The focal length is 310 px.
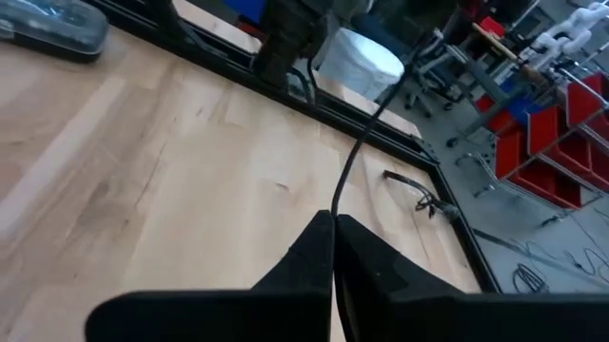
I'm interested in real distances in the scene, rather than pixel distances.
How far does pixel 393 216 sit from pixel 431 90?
146.99 inches

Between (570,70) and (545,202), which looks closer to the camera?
(570,70)

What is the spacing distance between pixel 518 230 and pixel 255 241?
3129mm

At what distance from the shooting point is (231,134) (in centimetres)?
37.2

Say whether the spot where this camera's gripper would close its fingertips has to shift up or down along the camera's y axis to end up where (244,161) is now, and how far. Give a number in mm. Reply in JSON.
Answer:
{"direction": "up", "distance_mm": 32}

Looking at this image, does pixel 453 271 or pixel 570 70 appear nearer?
pixel 453 271

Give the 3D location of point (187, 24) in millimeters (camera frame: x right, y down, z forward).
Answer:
(-173, -218, 449)

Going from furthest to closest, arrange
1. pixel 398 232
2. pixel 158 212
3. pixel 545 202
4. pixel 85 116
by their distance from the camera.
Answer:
pixel 545 202 → pixel 398 232 → pixel 85 116 → pixel 158 212

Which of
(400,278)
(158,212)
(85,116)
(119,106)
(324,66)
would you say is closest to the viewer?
(400,278)

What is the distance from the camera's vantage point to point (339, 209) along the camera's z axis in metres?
0.389

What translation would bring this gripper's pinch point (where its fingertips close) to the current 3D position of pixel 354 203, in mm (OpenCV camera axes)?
(54, 23, 304)

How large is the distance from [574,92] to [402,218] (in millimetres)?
2800

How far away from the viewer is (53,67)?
29.7cm

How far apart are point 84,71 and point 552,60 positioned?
3.400 metres

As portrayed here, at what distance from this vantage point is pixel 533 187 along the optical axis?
2.667 m

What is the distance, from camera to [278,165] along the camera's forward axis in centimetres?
38.1

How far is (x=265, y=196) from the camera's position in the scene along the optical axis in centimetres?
33.6

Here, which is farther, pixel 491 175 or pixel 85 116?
pixel 491 175

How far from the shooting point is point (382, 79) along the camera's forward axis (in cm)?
157.4

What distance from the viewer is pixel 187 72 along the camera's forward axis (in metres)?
0.406

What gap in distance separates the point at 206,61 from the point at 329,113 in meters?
0.201

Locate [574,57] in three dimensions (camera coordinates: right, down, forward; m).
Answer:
(2.256, -0.970, 2.568)

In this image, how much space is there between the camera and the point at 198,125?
1.153 feet

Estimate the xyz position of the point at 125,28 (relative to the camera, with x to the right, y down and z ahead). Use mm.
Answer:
(-231, -185, 390)

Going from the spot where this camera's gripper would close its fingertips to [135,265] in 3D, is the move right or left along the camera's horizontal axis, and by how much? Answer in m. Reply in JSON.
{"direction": "left", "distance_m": 0.135}

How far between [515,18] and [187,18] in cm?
433.1

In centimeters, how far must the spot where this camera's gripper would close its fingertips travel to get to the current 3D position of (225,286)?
17.5
